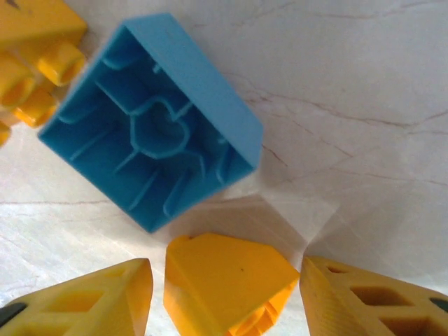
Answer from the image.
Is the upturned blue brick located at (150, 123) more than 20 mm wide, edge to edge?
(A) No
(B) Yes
B
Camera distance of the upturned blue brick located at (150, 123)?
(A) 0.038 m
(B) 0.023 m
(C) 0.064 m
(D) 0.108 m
C
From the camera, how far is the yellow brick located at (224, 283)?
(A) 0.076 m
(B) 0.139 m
A
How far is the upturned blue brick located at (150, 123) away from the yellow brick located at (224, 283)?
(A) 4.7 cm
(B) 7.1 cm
A
